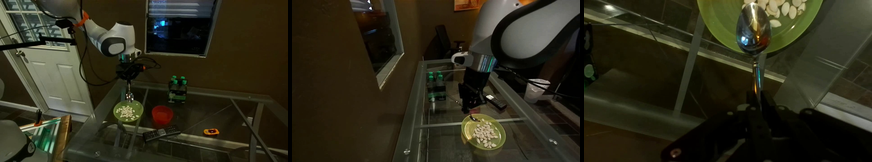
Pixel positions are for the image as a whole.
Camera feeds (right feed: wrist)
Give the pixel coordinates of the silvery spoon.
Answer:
(753, 29)

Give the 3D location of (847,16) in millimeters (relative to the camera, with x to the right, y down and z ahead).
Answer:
(197, -110, 275)

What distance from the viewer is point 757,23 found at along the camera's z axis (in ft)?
0.595

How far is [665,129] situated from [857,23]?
457mm

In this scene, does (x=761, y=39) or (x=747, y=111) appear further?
(x=761, y=39)

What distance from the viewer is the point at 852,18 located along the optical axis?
27.6cm

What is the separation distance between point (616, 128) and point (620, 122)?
0.045m

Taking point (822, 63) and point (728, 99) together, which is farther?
point (728, 99)

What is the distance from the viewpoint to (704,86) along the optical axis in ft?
2.398

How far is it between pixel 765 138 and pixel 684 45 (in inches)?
40.06

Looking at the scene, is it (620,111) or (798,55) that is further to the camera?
(620,111)

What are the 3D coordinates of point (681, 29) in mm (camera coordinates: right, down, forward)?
(-290, -324, 1012)

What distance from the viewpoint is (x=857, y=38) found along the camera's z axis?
0.293 meters

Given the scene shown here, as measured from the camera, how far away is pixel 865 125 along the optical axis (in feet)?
4.088

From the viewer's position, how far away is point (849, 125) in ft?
0.343

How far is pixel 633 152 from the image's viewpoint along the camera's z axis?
403 millimetres

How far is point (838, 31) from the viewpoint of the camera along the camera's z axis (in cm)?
28.7

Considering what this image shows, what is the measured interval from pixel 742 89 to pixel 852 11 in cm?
58.5
